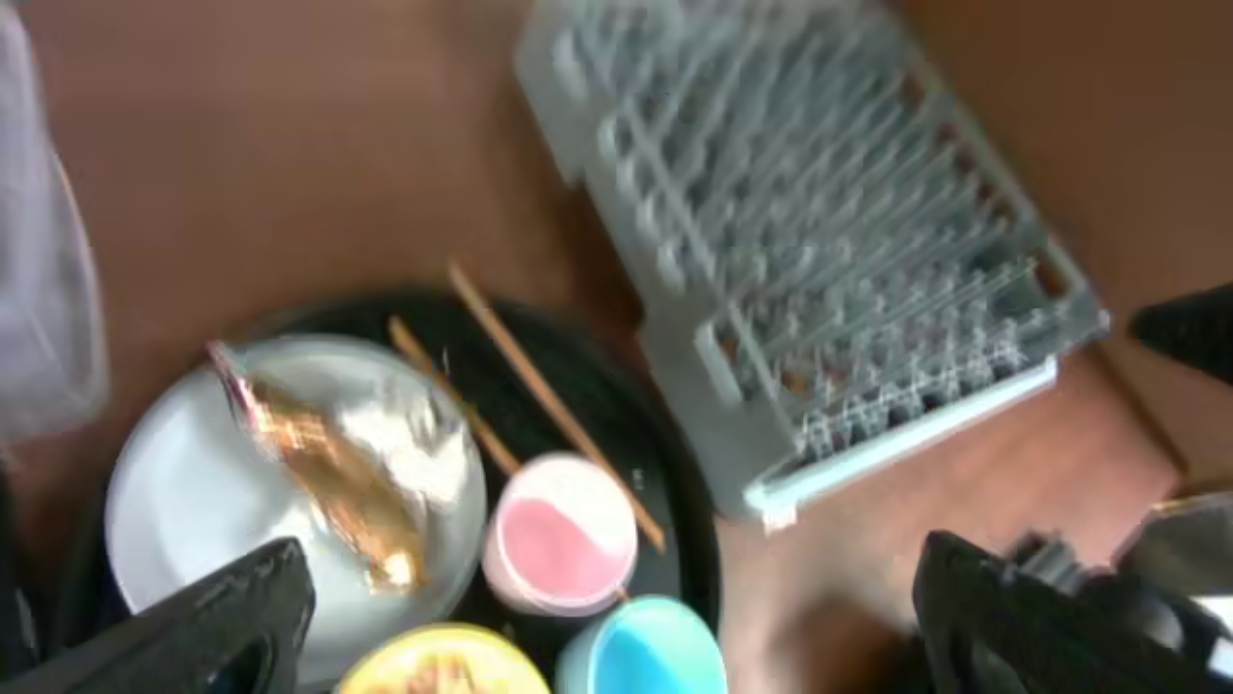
need width of the pink cup at (563, 531)
[A] 8.2 centimetres
[B] 14.4 centimetres

A

How far away from the viewer does the blue cup at (644, 652) sit?
[A] 35.2 centimetres
[B] 23.1 centimetres
[C] 15.2 centimetres

A

